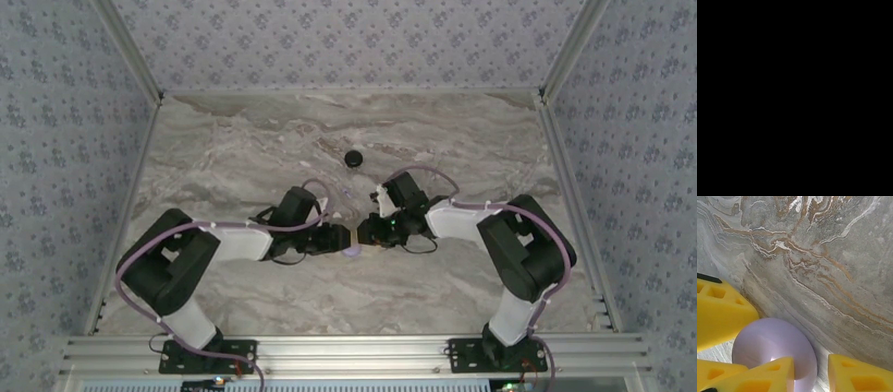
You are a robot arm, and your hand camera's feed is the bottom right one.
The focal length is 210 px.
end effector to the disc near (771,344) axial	0.009 m.
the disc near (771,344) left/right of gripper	Left.
